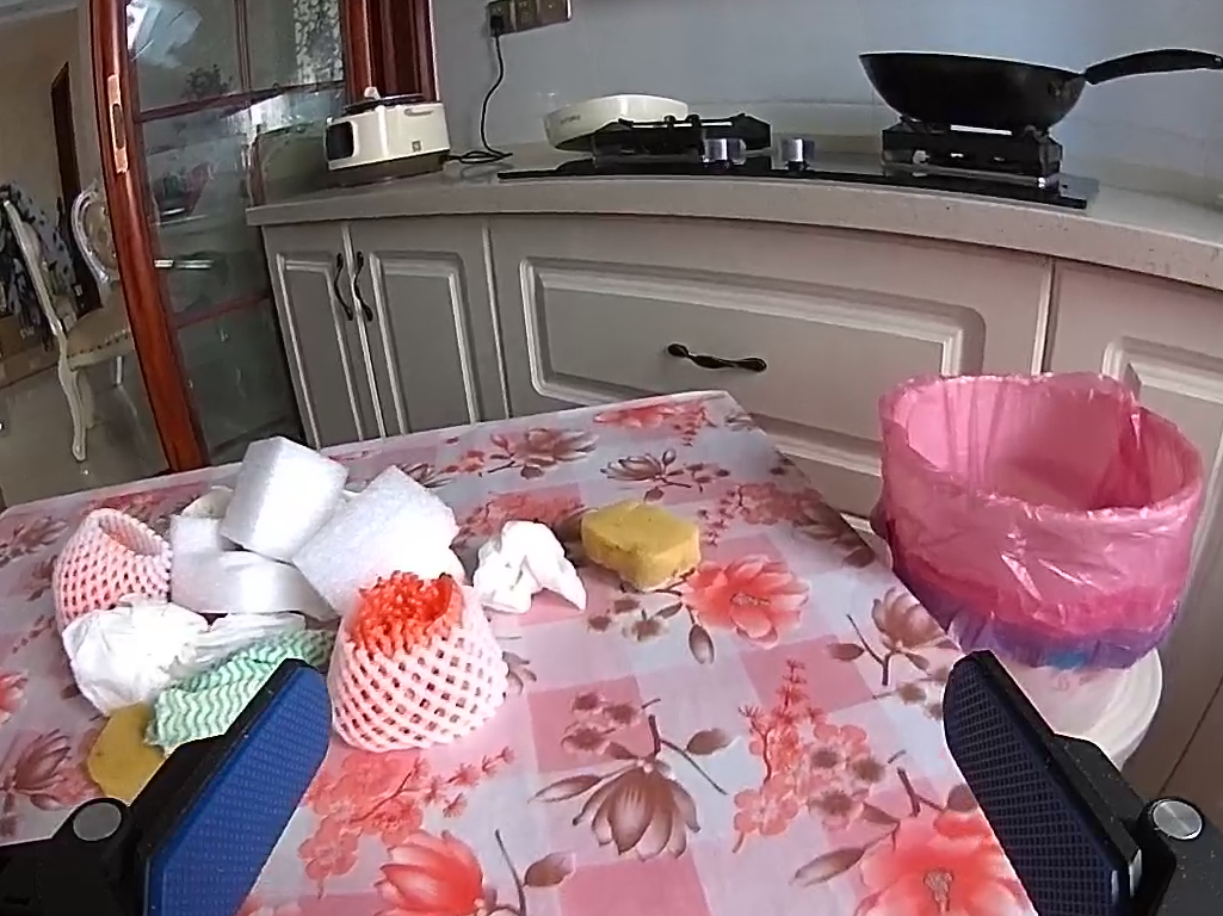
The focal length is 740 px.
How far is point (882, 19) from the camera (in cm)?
103.6
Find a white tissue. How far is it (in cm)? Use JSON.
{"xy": [524, 563], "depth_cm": 43.1}
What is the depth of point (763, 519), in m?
0.508
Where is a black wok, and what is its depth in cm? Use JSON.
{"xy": [934, 88], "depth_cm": 73.9}
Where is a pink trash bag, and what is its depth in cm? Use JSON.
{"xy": [1001, 503], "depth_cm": 36.7}
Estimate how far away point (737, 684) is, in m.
0.365
